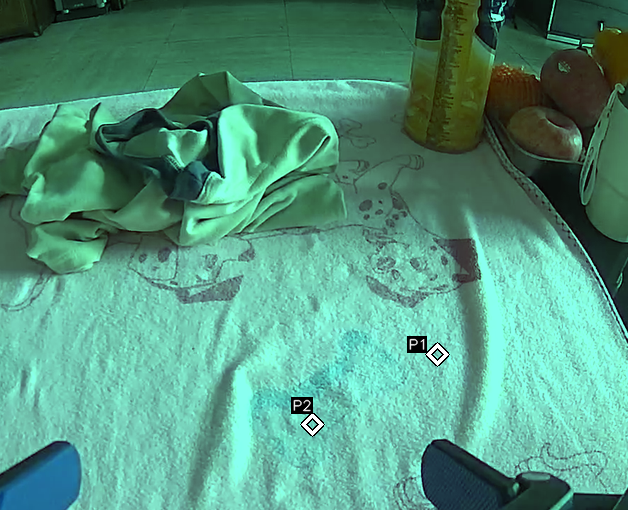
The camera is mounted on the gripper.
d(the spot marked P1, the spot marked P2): 11 centimetres
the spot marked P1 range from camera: 37 centimetres
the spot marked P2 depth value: 33 centimetres
